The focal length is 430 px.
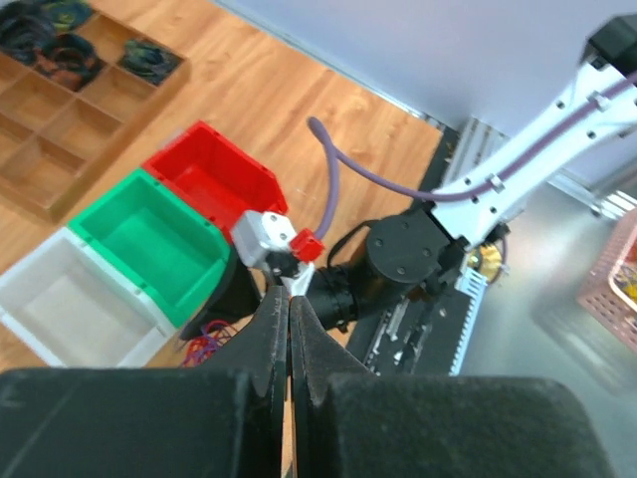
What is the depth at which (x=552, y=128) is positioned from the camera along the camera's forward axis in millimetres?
367

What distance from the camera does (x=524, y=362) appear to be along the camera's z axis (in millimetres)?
677

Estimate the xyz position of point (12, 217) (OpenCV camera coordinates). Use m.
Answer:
(-0.419, -0.029, 0.558)

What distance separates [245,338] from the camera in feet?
0.317

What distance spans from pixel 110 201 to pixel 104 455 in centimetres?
56.3

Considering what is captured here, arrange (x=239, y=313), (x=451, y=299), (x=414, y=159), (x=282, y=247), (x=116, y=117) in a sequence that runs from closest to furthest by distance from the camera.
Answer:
1. (x=282, y=247)
2. (x=239, y=313)
3. (x=116, y=117)
4. (x=451, y=299)
5. (x=414, y=159)

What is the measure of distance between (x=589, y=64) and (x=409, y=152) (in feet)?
1.514

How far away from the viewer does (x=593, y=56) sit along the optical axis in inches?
13.98

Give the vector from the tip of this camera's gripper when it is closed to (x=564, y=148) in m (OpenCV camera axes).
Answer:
(0.212, -0.094, 0.216)

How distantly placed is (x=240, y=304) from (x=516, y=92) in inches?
27.25

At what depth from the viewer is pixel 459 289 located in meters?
0.705

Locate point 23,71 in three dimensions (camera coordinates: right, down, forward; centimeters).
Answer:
(-44.3, -25.2, 61.2)

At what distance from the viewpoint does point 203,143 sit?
633 mm

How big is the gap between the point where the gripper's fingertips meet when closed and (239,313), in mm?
292

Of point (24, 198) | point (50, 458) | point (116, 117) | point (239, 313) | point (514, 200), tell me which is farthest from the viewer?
point (116, 117)

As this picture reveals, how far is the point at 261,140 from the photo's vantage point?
2.403ft

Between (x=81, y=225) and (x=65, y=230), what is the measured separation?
0.019m

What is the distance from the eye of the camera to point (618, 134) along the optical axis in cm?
36.2

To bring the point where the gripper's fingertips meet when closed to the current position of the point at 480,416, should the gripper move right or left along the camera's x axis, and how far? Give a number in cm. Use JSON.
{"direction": "right", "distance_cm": 2.3}

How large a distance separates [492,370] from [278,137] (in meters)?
0.505

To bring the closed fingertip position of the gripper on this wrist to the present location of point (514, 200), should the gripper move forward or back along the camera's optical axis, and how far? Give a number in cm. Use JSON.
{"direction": "forward", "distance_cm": 23.5}

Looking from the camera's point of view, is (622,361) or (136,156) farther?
(622,361)

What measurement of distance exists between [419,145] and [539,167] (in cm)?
46.9

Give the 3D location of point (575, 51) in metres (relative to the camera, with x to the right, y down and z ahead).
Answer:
(0.422, -0.309, 0.732)

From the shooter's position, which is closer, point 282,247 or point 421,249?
point 282,247

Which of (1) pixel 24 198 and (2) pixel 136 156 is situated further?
(2) pixel 136 156

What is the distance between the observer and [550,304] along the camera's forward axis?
0.743m
